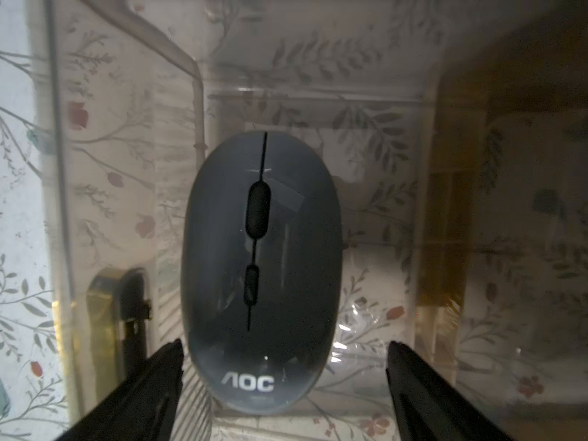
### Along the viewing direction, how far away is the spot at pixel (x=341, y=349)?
about 137 mm

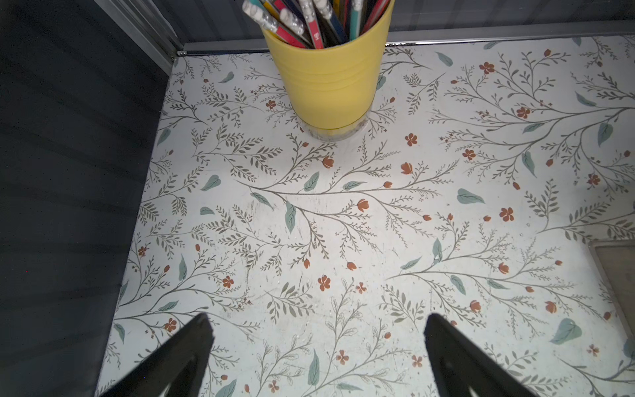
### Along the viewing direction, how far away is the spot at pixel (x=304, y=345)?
about 265 mm

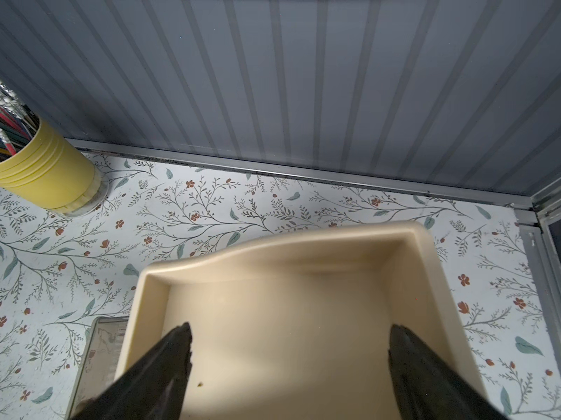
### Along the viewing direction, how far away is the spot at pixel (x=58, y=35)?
about 374 mm

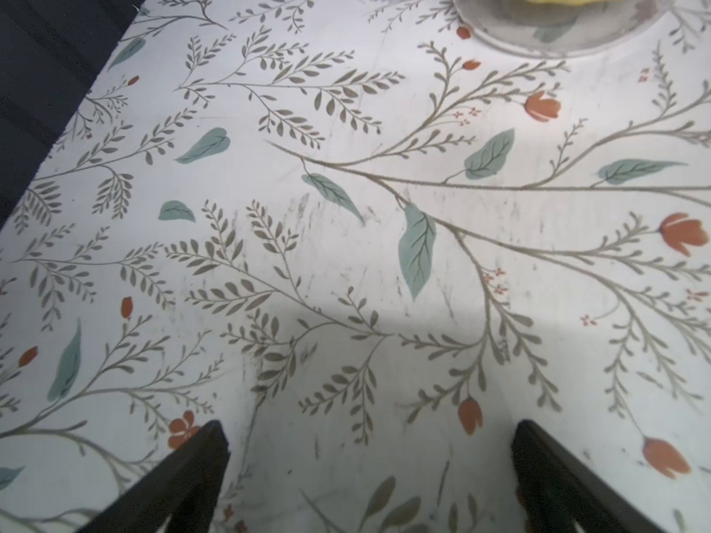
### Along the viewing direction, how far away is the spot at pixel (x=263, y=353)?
about 123 mm

